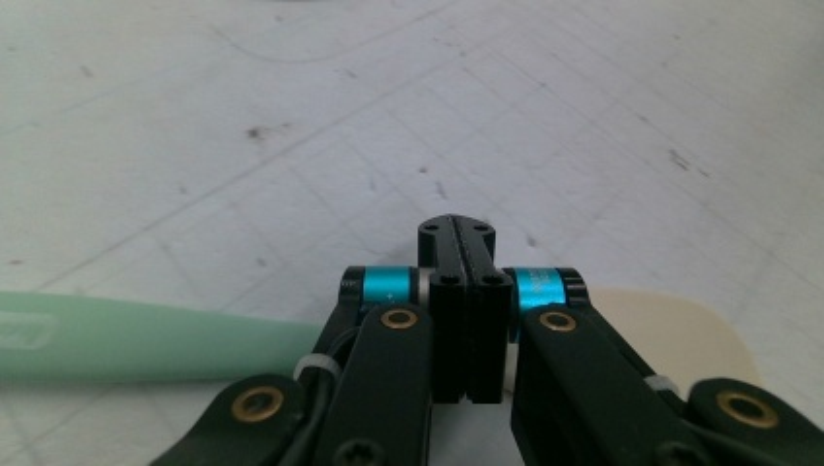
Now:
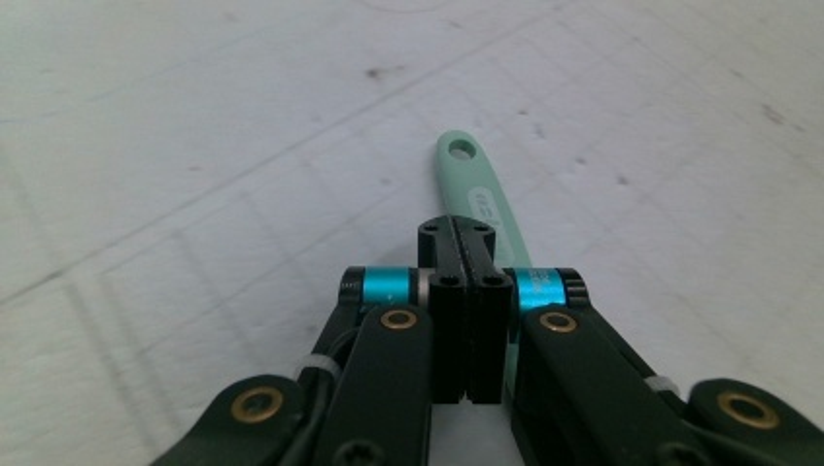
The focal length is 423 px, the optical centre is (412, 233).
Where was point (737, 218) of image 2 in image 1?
[651, 275]
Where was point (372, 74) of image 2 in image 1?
[253, 134]
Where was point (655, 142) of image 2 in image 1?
[565, 196]
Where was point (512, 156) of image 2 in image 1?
[410, 221]
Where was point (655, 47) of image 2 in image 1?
[563, 93]
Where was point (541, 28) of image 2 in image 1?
[444, 75]
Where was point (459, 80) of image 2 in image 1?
[353, 137]
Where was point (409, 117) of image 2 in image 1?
[294, 182]
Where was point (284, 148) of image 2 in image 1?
[140, 228]
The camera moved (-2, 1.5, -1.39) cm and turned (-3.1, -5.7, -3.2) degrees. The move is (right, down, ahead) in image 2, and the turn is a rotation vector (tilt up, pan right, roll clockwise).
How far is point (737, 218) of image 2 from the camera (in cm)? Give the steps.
Match in image 1: (651, 275)
Lens distortion: small
With the camera's turn undone = (651, 275) rotated by (3.1, 5.7, 3.2) degrees = (706, 269)
Disparity in y = 269 - 218 = 51 px
Pixels from centre = 269 - 233 = 36 px
Depth = (focal length × move down - pixels from centre × move ahead) / disparity = (423 × 1.5 - 36 × (-1.39)) / 51 = (634.5 - (-50.04)) / 51 = 684.54 / 51 = 13.4 cm
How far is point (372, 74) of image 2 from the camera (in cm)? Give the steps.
Match in image 1: (253, 134)
Lens distortion: small
With the camera's turn undone = (253, 134) rotated by (3.1, 5.7, 3.2) degrees = (304, 106)
Disparity in x = 304 - 372 = -68 px
Pixels from centre = 304 - 412 = -108 px
Depth = (focal length × move right - pixels from centre × move ahead) / disparity = (423 × (-2) - (-108) × (-1.39)) / (-68) = (-846 - 150.12) / (-68) = -996.12 / (-68) = 14.6 cm
